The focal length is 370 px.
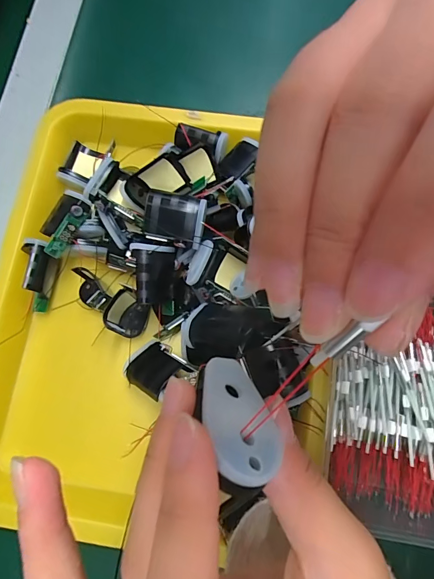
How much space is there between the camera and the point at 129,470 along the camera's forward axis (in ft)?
0.93

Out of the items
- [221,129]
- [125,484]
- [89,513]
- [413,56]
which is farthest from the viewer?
[221,129]

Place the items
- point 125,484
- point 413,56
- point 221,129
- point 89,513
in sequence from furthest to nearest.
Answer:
point 221,129, point 125,484, point 89,513, point 413,56

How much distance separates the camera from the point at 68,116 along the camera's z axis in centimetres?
31.5

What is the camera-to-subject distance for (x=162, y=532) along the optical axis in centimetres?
7.6

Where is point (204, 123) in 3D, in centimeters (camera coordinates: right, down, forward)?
(-1.1, -14.0, 31.0)

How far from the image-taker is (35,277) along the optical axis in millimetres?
278

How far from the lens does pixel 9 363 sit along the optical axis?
0.937 feet

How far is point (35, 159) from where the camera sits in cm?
30.8

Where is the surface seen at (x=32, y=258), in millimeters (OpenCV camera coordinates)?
(-140, -23, 279)

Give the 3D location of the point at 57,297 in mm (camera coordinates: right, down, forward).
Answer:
(-134, 6, 307)

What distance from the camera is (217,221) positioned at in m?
0.28

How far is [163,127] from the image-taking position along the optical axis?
315mm

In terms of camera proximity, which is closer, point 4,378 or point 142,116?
point 4,378

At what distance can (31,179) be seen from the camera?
1.001 feet

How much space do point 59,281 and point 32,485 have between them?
234mm

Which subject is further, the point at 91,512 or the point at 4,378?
the point at 4,378

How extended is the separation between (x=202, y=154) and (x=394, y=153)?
22.0cm

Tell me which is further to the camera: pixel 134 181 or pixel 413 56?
pixel 134 181

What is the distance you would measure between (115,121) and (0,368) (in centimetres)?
22.4

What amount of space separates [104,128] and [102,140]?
0.01m

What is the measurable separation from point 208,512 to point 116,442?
244mm
